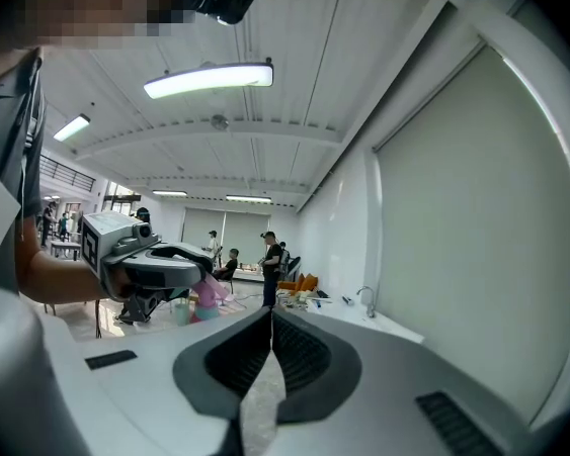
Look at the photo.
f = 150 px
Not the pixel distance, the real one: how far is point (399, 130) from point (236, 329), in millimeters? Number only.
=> 1833
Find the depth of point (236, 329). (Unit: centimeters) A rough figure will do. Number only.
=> 8
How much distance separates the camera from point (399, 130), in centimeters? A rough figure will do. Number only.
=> 113
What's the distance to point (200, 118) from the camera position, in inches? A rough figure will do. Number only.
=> 60
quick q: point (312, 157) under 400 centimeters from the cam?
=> Yes.
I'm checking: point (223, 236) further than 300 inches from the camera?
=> No.
